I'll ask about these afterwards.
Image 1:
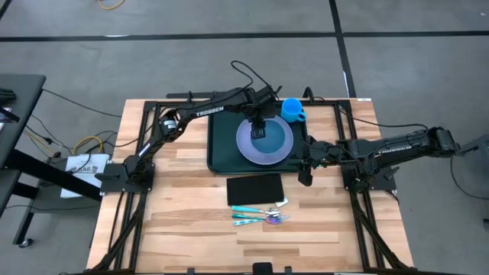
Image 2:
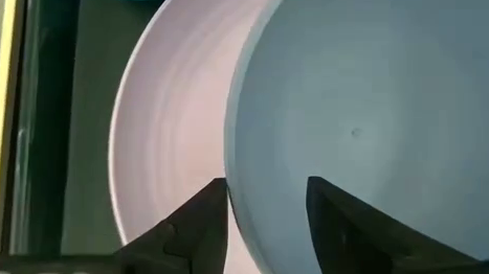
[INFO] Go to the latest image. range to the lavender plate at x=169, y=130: 7 inches
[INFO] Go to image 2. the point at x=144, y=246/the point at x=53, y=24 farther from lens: the point at x=53, y=24
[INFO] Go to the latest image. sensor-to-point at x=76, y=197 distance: 8 inches
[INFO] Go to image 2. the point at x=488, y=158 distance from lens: 5 inches
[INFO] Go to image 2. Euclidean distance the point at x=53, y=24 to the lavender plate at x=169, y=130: 4 inches
